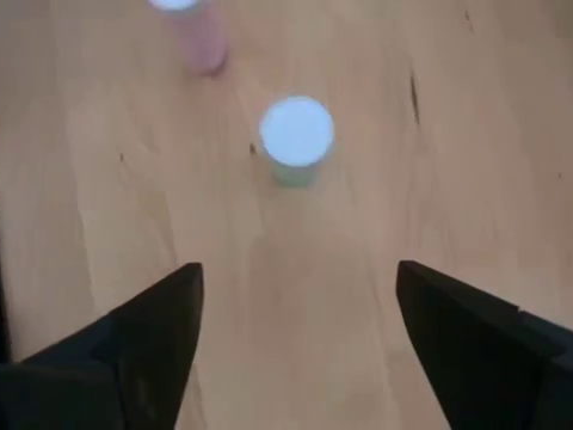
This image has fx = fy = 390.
How far does pixel (500, 247) lie from the point of view of this shot in mm? Use a full sentence.
=> Relative to the camera, pixel (500, 247) sits at a depth of 195 millimetres.
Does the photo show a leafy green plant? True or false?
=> false
